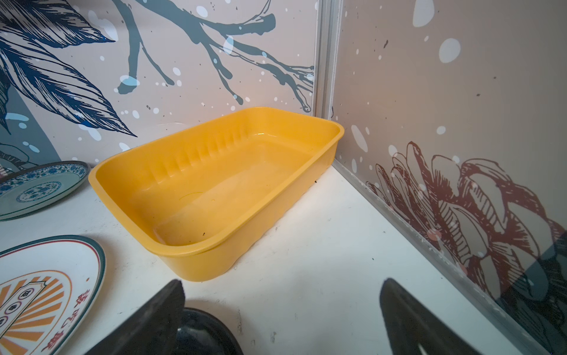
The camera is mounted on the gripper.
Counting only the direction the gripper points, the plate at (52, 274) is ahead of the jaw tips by 0.094m.
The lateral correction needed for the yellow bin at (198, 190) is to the left.
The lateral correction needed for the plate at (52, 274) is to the left.
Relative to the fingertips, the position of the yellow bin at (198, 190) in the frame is higher.
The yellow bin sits 0.332m from the camera.
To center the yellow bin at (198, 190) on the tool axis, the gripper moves 0.137m to the left and 0.084m down.
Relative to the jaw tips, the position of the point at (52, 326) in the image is lower.
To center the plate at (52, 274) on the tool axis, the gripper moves 0.258m to the left and 0.107m down.
